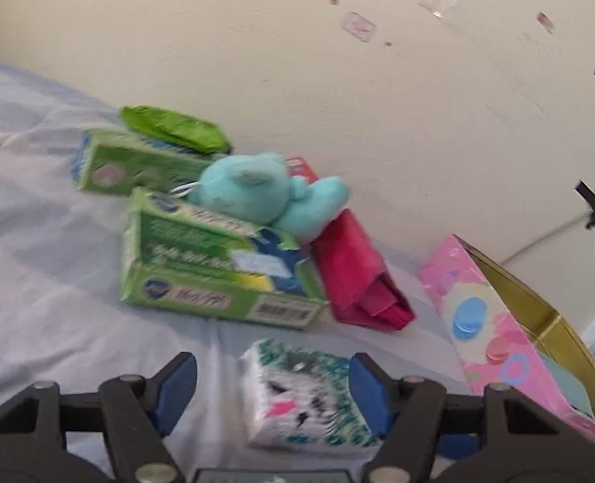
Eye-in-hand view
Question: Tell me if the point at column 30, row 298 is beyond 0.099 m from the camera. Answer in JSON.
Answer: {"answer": true}

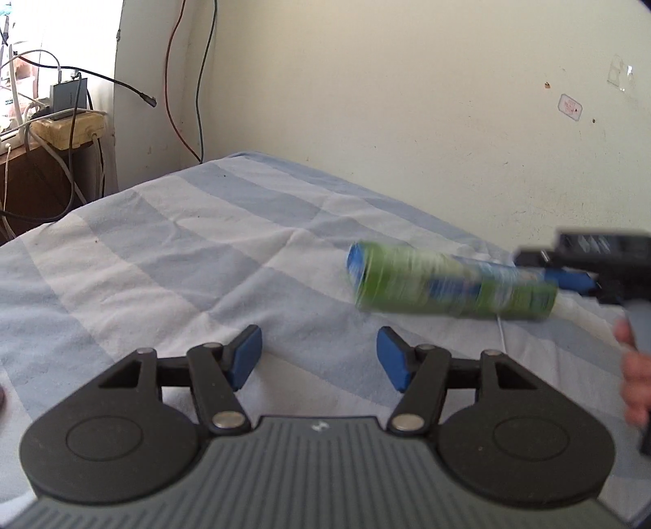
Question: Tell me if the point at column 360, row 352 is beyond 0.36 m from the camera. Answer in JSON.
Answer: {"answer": false}

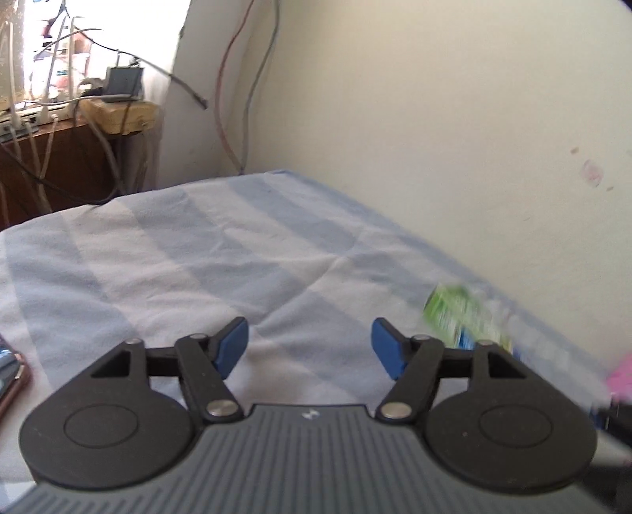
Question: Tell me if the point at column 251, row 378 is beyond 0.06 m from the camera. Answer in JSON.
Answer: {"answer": true}

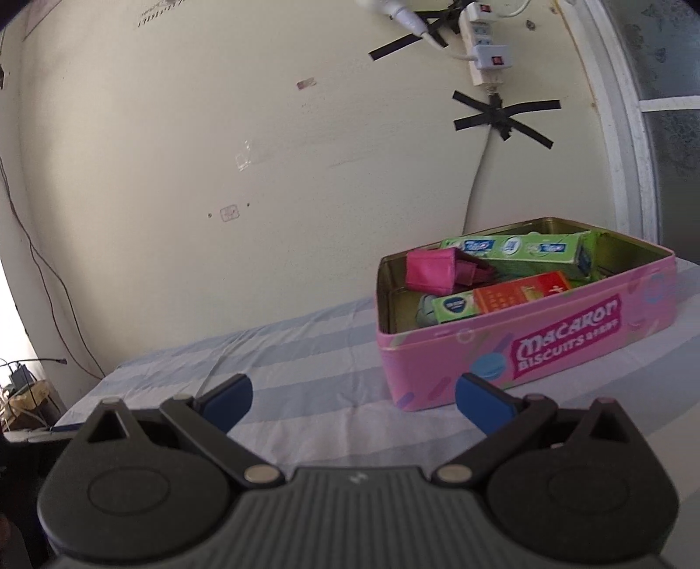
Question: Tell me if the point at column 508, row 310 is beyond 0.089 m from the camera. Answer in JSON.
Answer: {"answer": true}

